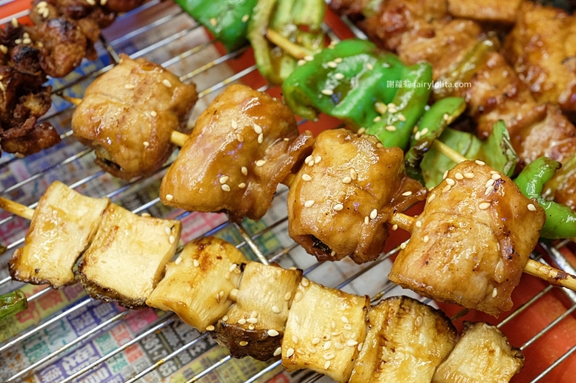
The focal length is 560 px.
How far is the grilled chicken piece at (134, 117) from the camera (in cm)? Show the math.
Opposite edges: (158, 65), (103, 169)
Real span ≈ 4.7 cm
Span in pixels = √((158 - 103)² + (169 - 65)²) = 118 px
Depth = focal length × real span / span in pixels = 560 × 4.7 / 118 = 22.3 cm
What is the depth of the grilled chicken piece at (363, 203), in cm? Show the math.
Opposite edges: (398, 147), (312, 255)
Real span ≈ 5.1 cm
Span in pixels = √((398 - 312)² + (255 - 147)²) = 138 px
Depth = focal length × real span / span in pixels = 560 × 5.1 / 138 = 20.7 cm
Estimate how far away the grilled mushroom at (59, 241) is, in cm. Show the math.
Opposite edges: (75, 190), (33, 284)
Real span ≈ 3.7 cm
Span in pixels = √((75 - 33)² + (284 - 190)²) = 103 px
Depth = focal length × real span / span in pixels = 560 × 3.7 / 103 = 20.1 cm
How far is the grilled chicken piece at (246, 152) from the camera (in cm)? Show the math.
Opposite edges: (265, 92), (182, 209)
Real span ≈ 5.5 cm
Span in pixels = √((265 - 182)² + (209 - 92)²) = 143 px
Depth = focal length × real span / span in pixels = 560 × 5.5 / 143 = 21.5 cm
